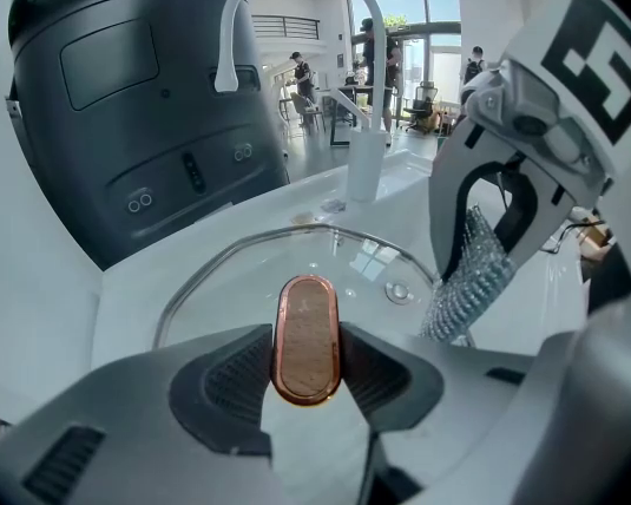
How much farther from the viewer is the spot at 280,171 than the spot seen at 276,274, in centimetres? Return JSON.
=> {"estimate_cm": 25.3}
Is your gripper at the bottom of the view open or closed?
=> It is closed around an object.
What depth does the camera see the spot at 150,156 at, in centimetres? Return JSON.
=> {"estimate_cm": 20.7}
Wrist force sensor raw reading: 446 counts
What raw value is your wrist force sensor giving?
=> My wrist force sensor is reading 446 counts.
What's the range from the camera to the curved white tap seen at 366,165, in centimetres? Return JSON.
=> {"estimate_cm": 24.9}
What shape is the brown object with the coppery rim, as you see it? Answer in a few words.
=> A long, rounded oval
How far does the camera sit from the spot at 238,221, in centimetres? Return JSON.
=> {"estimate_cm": 24.9}
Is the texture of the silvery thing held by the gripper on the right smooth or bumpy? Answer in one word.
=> Bumpy
